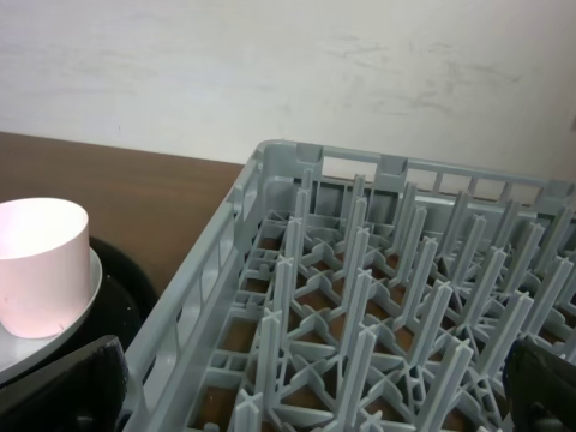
<question>If this photo were printed and then turned round through a full circle, which side would the white plate at x=3, y=354 be on, left or right?</question>
<answer>left</answer>
<question>If you faced the camera, which of your ears, left or right, would be nearer to the white plate at x=3, y=354?</question>
<answer>right</answer>
<question>To push the pink cup off the farther of the photo's left and right edges, which side of it do I poke, right or left?</question>
<answer>left</answer>
<question>If you were aiming the camera, would you swing it left or right to put the pink cup dead centre?</question>
<answer>left</answer>
